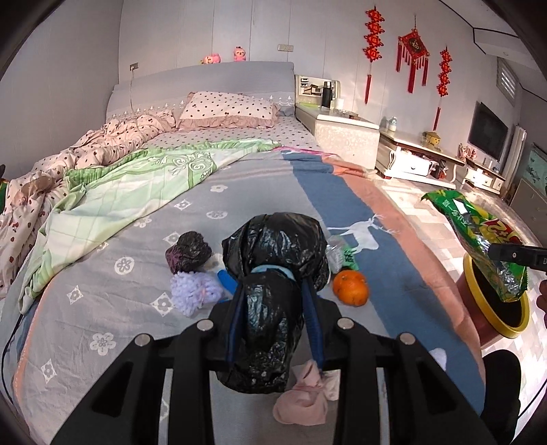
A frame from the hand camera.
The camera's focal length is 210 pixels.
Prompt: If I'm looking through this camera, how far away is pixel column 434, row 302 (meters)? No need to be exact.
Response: Approximately 0.27 m.

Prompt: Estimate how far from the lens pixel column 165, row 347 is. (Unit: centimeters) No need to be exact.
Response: Approximately 7 cm.

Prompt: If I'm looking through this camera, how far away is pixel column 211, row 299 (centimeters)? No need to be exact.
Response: Approximately 28 cm.

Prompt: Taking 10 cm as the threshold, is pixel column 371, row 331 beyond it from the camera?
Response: Yes.

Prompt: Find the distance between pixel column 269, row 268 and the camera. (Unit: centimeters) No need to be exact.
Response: Approximately 12 cm.

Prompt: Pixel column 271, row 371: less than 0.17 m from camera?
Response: Yes.

